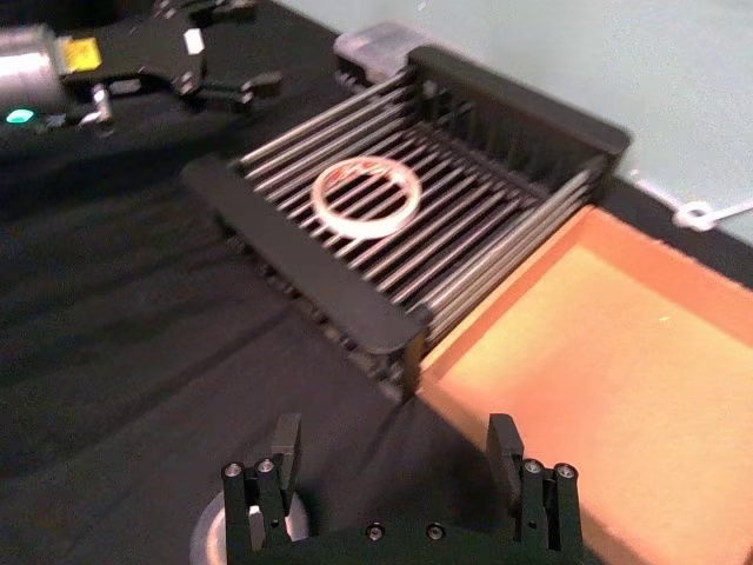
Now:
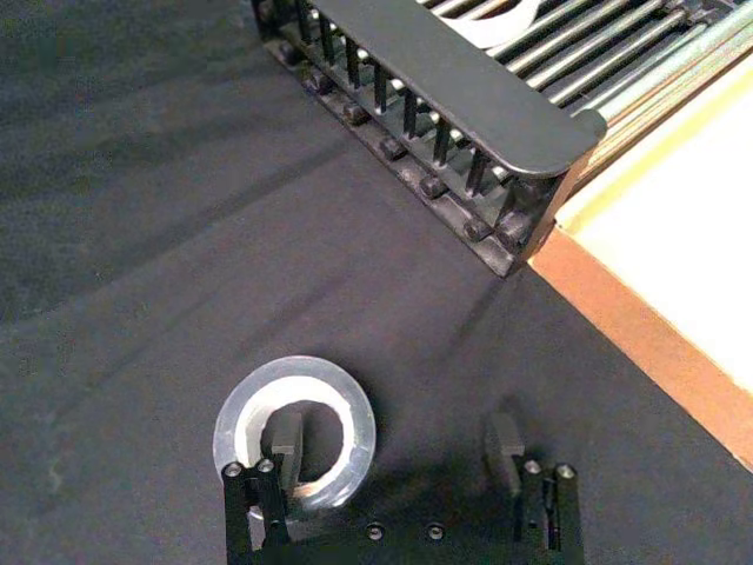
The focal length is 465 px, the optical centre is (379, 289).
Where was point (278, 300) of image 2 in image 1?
[240, 436]
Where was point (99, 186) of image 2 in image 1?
[104, 359]
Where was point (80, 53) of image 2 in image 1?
[88, 255]
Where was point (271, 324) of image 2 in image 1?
[235, 454]
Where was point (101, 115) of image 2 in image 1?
[105, 303]
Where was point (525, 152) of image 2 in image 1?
[381, 339]
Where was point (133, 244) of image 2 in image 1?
[131, 402]
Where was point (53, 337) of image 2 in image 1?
[70, 481]
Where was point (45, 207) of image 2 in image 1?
[62, 379]
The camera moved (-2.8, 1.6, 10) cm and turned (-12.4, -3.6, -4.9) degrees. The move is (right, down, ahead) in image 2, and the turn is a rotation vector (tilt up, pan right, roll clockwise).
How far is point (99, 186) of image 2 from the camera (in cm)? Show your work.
In image 1: (104, 359)
Lens distortion: small
Without the rotation = (104, 359) rotated by (12.4, 3.6, 4.9) degrees = (142, 236)
Disparity in y = 236 - 186 = 50 px
Pixels from centre = 236 - 289 = -53 px
Depth = (focal length × move down - pixels from centre × move ahead) / disparity = (465 × 1.6 - (-53) × 10) / 50 = (744 - (-530)) / 50 = 1274 / 50 = 25.5 cm
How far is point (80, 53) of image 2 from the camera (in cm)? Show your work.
In image 1: (88, 255)
Lens distortion: small
Without the rotation = (88, 255) rotated by (12.4, 3.6, 4.9) degrees = (123, 130)
Disparity in y = 130 - 53 = 77 px
Pixels from centre = 130 - 289 = -159 px
Depth = (focal length × move down - pixels from centre × move ahead) / disparity = (465 × 1.6 - (-159) × 10) / 77 = (744 - (-1590)) / 77 = 2334 / 77 = 30.3 cm
